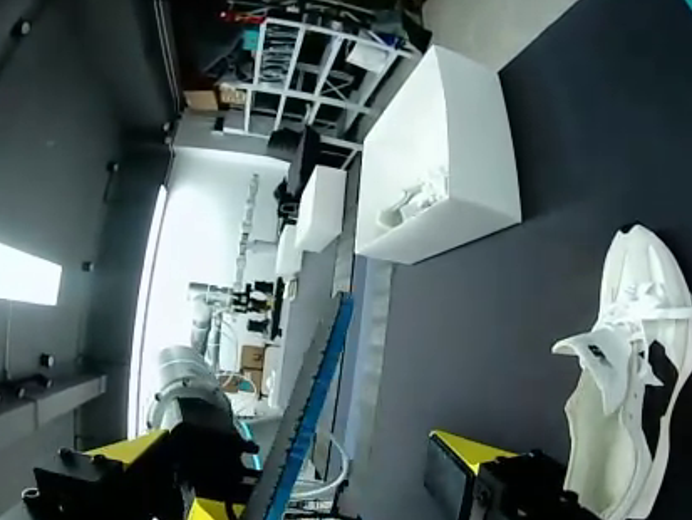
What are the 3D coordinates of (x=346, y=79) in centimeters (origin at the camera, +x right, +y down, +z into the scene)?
(5.9, -221.4, 392.2)

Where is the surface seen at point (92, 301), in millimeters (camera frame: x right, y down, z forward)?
(-3383, 453, 3831)

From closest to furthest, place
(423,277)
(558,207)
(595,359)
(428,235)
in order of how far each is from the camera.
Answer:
(595,359) → (558,207) → (428,235) → (423,277)

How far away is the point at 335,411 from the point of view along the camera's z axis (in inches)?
46.19

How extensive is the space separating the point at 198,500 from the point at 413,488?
57.4 centimetres

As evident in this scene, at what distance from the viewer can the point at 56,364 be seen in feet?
9.74

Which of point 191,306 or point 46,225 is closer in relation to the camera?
point 191,306

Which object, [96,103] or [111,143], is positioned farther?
[111,143]

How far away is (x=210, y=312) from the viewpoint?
154.9 cm

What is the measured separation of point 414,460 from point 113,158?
5.20 meters

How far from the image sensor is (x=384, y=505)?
67.6 centimetres

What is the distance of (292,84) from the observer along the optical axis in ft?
12.83

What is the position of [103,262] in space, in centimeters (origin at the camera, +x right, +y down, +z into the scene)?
(-326.7, -6.8, 396.5)

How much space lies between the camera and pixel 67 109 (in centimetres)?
267.3

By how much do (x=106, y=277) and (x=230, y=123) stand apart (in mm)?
2790

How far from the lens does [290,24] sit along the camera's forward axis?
2.67 m

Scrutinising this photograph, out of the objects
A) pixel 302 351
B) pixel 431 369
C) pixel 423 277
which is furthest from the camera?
pixel 302 351

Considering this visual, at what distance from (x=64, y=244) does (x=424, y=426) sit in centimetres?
427.2

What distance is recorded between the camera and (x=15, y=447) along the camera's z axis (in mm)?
1905

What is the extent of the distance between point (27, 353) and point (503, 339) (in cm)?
399.8

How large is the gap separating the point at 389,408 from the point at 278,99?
14.661ft

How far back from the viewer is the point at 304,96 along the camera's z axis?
3841 mm

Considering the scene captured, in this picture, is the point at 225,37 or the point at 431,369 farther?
the point at 225,37
